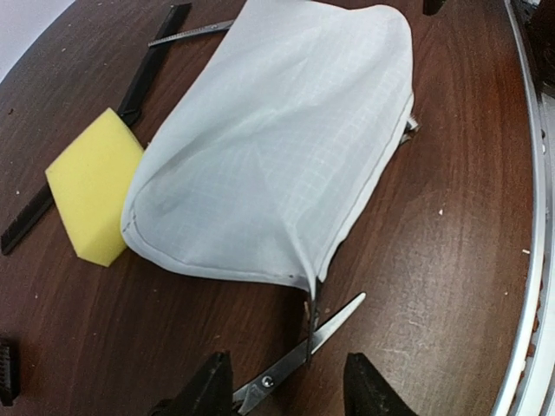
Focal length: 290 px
Pulling the yellow sponge block @ column 89, row 177 to centre it in the picture: is the trailing edge its right or left side?
Left.
In the camera image, does the yellow sponge block @ column 89, row 177 fail to be on the gripper's left?
No.
